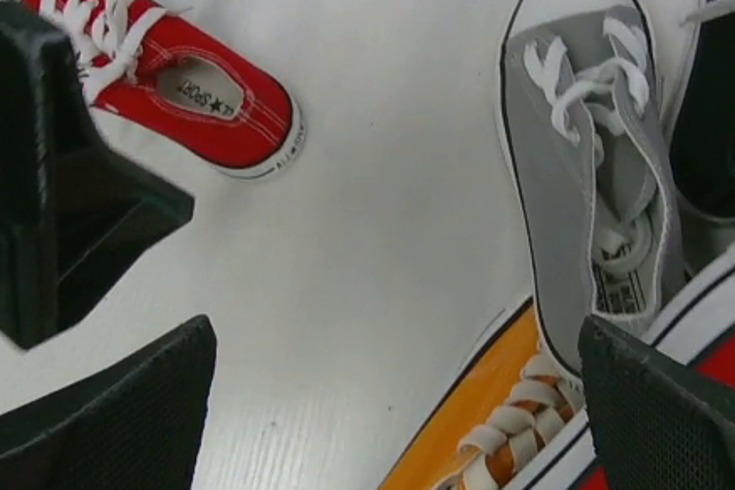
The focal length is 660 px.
To push the grey shoe @ (581,131) toward the red shoe @ (153,69), should I put my hand on the right or left side of the grey shoe @ (581,131), as seen from the camera? Right.
Sliding the grey shoe @ (581,131) straight sideways in the image until it meets the red shoe @ (153,69), which direction would it travel: right or left? Left.
